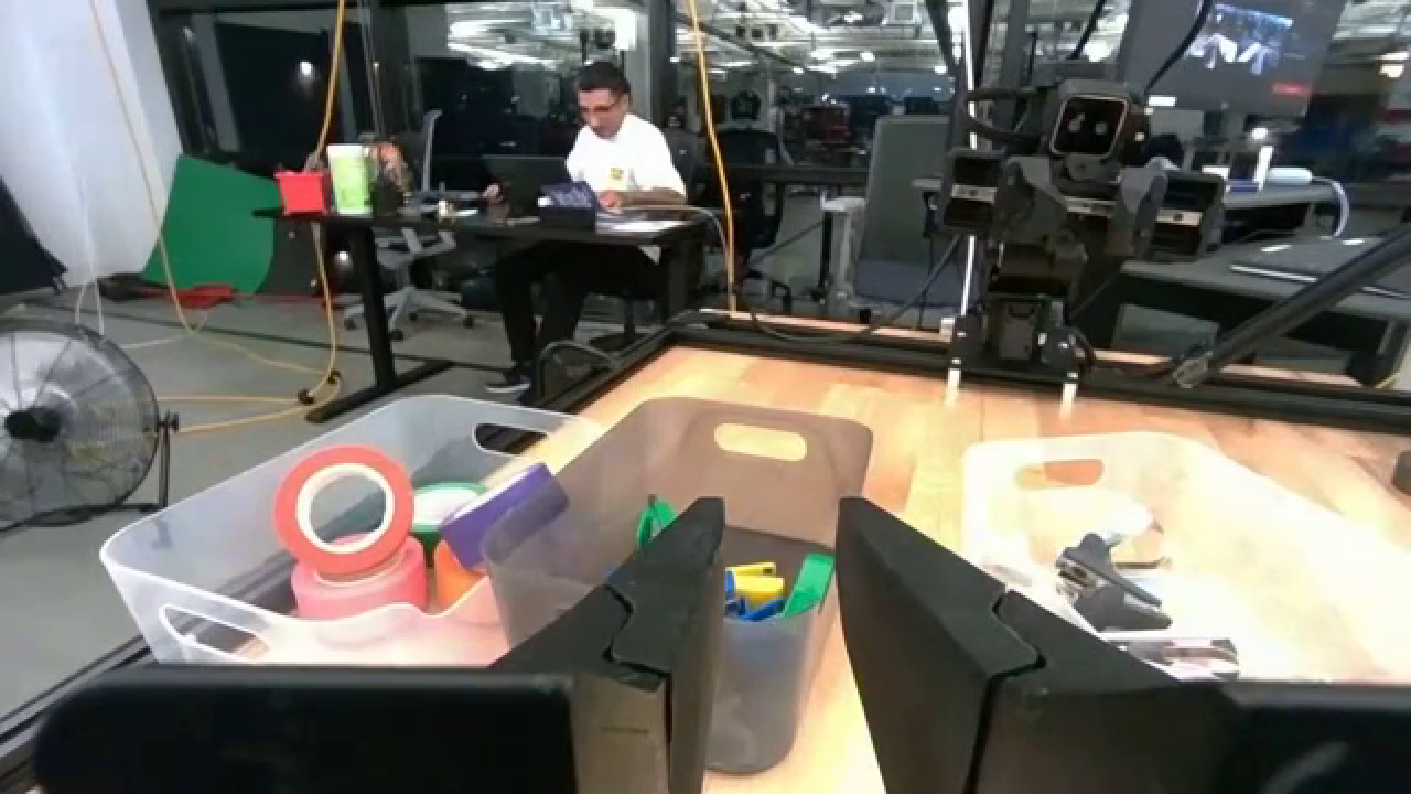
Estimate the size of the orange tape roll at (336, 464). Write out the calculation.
Real span: about 6.5 cm
Edge pixels: (343, 446), (343, 576)
Apparent span = 576 - 446 = 130 px
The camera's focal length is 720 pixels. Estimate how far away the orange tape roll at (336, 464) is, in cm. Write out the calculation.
Distance from the camera = focal length * real span / apparent span = 720 * 6.5 / 130 = 36.0 cm
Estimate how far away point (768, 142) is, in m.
3.577
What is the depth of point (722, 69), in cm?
356.4
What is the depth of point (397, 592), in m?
0.353
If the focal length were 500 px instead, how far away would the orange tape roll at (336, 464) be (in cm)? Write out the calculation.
Distance from the camera = focal length * real span / apparent span = 500 * 6.5 / 130 = 25.0 cm
